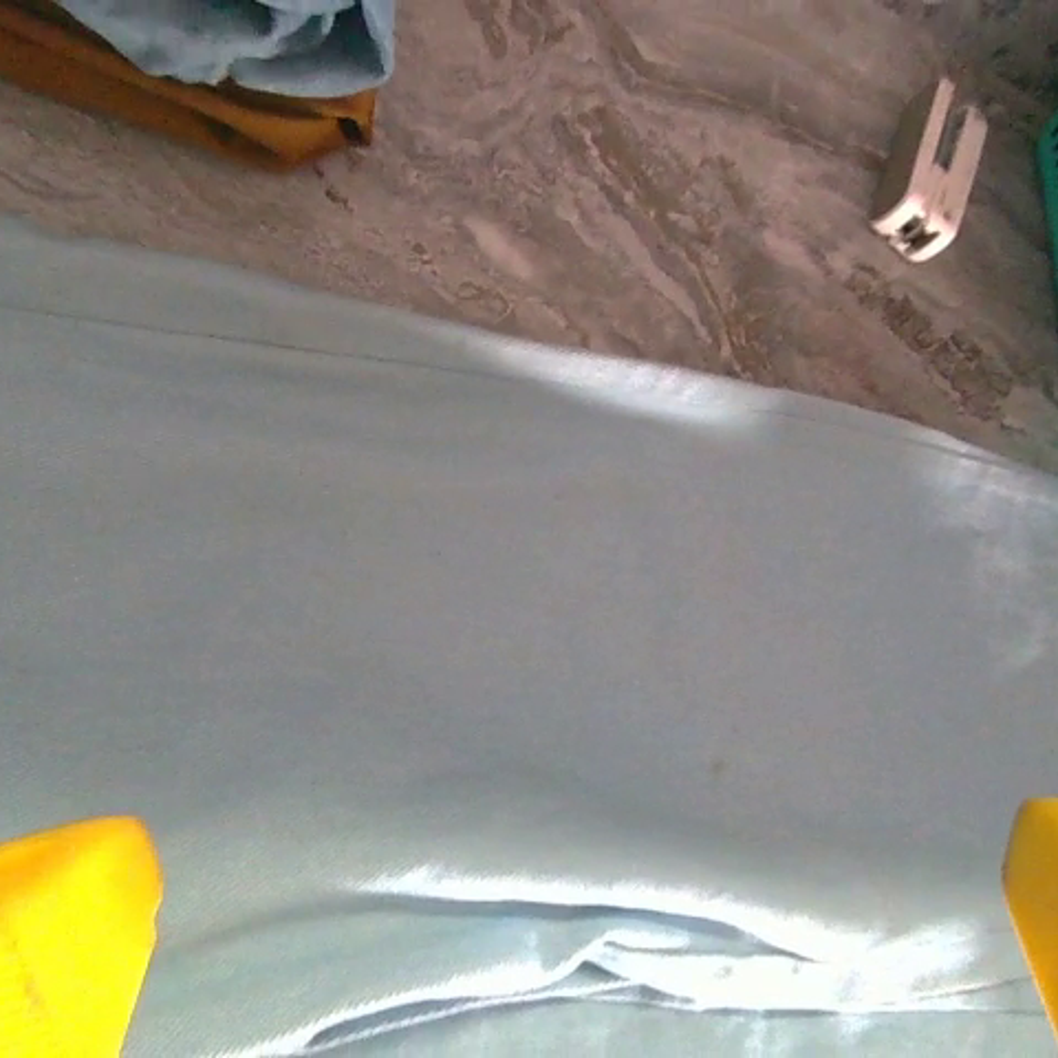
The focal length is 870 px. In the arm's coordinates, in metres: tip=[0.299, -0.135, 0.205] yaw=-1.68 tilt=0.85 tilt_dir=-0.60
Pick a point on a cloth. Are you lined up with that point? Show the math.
Cloth: at (318, 49)
Going straight down, the gripper lands at: (271, 806)
Gap right in the picture ≈ -0.016 m (measured in the arm's xy plane; from this camera angle, the point appears right of the landing spot)
Gap up in the picture ≈ 0.216 m
Picture right, in the arm's axes = (cos(yaw), sin(yaw)) = (cos(-1.68), sin(-1.68)) = (-0.109, -0.994)
Picture up, in the arm's axes = (-sin(yaw), cos(yaw)) = (0.994, -0.109)
Move = gap right × picture right + gap up × picture up = -0.016 × (-0.109, -0.994) + 0.216 × (0.994, -0.109) = (0.216, -0.008) m
Target = tip + move = (0.299, -0.135) + (0.216, -0.008) = (0.515, -0.143) m
Distance to move = √(0.216² + (-0.008)²) = 0.216 m
Lined up (within 0.02 m)? 0.216 ≥ 0.02, so no
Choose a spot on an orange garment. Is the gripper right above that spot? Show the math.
Orange garment: at (25, 42)
Going straight down, the gripper lands at: (271, 806)
Gap right in the picture ≈ -0.093 m
Gap up in the picture ≈ 0.216 m
Picture right, in the arm's axes = (cos(yaw), sin(yaw)) = (cos(-1.68), sin(-1.68)) = (-0.109, -0.994)
Picture up, in the arm's axes = (-sin(yaw), cos(yaw)) = (0.994, -0.109)
Move = gap right × picture right + gap up × picture up = -0.093 × (-0.109, -0.994) + 0.216 × (0.994, -0.109) = (0.225, 0.069) m
Target = tip + move = (0.299, -0.135) + (0.225, 0.069) = (0.524, -0.066) m
Distance to move = √(0.225² + 0.069²) = 0.235 m
Lined up (within 0.02 m)? 0.235 ≥ 0.02, so no
